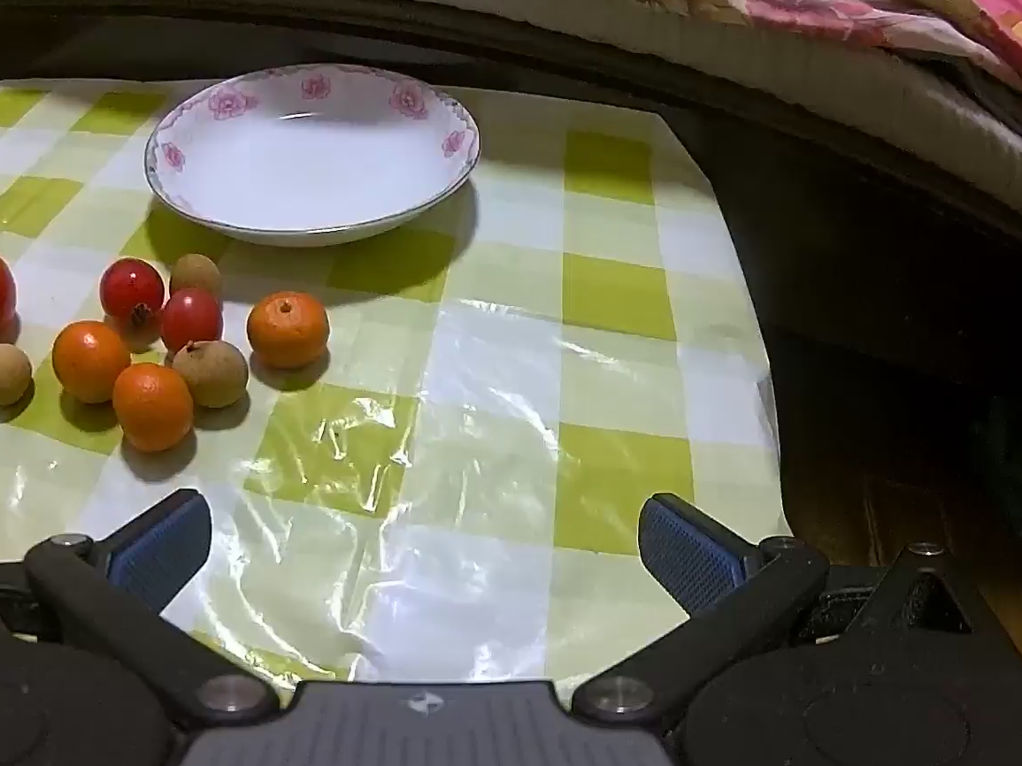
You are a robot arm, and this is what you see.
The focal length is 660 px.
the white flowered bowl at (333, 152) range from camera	0.376 metres
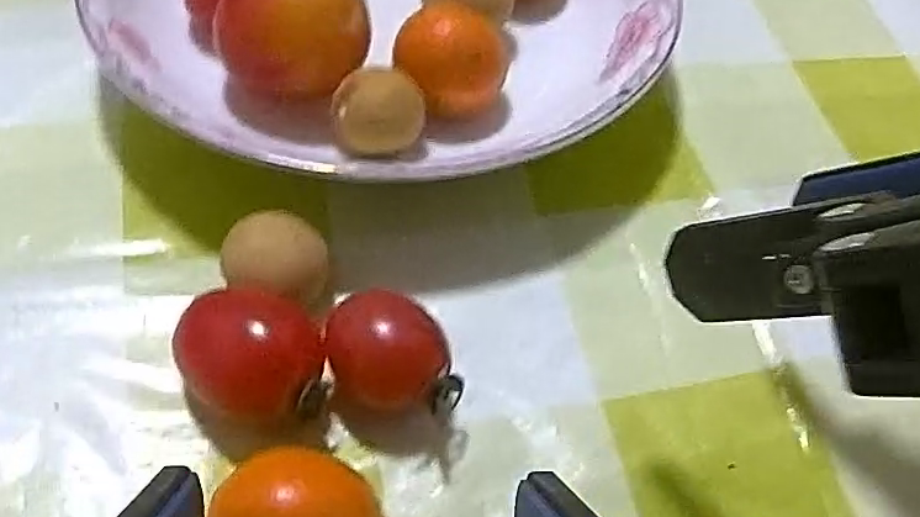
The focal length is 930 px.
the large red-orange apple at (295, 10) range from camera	0.234 metres
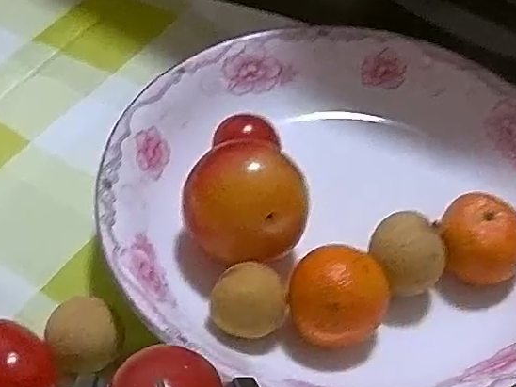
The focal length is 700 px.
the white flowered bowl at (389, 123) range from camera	0.286 metres
